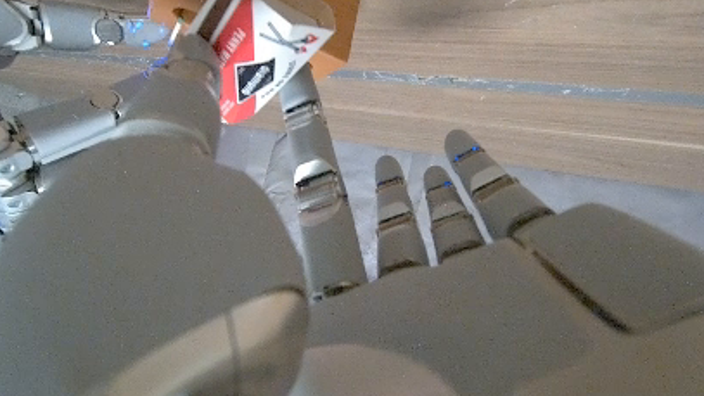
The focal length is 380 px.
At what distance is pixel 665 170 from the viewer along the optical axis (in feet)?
1.341

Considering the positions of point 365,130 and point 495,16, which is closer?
point 495,16

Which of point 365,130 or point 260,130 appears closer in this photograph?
point 365,130

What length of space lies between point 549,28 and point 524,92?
0.089 metres

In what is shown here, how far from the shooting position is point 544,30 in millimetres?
207

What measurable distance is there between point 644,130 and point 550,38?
167 millimetres

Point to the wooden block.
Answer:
(341, 18)

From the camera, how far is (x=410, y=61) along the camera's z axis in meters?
0.277

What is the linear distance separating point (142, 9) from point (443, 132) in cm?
31.3

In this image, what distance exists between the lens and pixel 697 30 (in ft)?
0.602

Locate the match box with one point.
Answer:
(251, 49)

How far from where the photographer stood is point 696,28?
18.2 centimetres

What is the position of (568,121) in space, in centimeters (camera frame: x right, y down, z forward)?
(18.4, -6.1, 33.2)

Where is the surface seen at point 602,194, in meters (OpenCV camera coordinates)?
(0.322, -0.005, 0.506)

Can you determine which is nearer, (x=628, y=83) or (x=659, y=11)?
(x=659, y=11)

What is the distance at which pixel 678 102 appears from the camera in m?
0.259

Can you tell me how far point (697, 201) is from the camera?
1.577ft

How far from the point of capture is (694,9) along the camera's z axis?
171mm

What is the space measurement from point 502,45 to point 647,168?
0.293 metres
